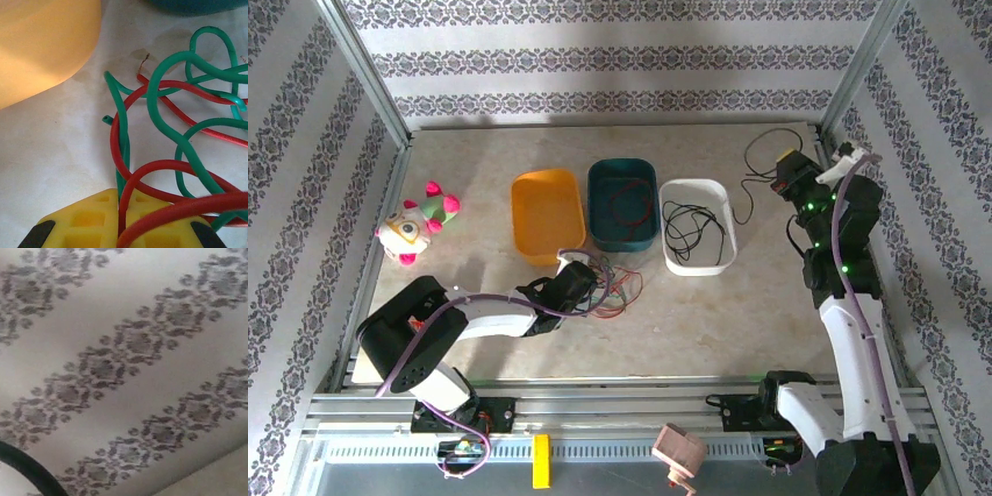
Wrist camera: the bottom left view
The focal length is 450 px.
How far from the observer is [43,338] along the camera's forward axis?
0.554 meters

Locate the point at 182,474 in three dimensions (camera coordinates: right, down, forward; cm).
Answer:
(8.4, 14.9, 65.2)

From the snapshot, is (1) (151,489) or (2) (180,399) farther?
(1) (151,489)

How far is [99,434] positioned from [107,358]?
0.122 metres

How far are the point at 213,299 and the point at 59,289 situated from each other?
0.578 feet

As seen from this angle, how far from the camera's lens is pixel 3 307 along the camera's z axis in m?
0.532

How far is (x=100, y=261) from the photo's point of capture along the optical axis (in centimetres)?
50.7

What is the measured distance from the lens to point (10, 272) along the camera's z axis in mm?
511

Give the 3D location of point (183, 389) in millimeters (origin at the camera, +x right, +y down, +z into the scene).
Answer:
(76, 23, 591)

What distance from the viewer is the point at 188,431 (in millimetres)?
624

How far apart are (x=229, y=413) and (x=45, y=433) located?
0.254 metres

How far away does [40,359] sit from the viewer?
22.34 inches

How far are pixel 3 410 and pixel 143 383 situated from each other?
0.638ft

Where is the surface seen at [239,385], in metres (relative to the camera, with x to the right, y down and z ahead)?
(0.146, 0.018, 0.587)

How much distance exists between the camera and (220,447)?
0.633 metres

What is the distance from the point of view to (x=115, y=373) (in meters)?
0.579

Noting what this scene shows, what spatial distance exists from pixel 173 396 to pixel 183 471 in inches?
4.99

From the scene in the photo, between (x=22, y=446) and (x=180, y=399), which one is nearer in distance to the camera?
(x=180, y=399)

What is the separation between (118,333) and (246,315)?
15.0cm

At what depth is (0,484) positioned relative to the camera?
0.676m

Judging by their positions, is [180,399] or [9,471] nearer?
[180,399]
